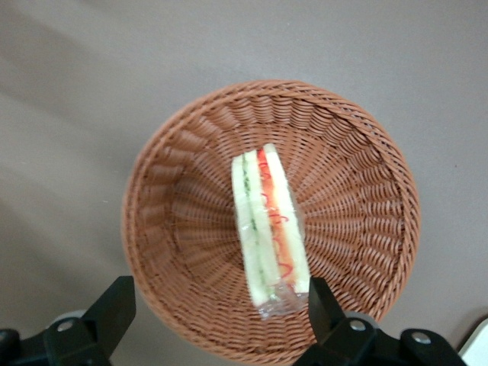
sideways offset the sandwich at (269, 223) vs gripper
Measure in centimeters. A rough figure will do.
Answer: 3 cm right, more or less.
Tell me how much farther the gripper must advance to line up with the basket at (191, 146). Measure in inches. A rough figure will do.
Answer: 6 in more.
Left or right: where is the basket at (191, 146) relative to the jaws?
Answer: Left, I think.
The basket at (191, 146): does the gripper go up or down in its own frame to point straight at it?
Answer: The gripper should go up.
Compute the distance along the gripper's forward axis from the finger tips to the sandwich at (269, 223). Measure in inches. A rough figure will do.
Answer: Looks like 3 in.
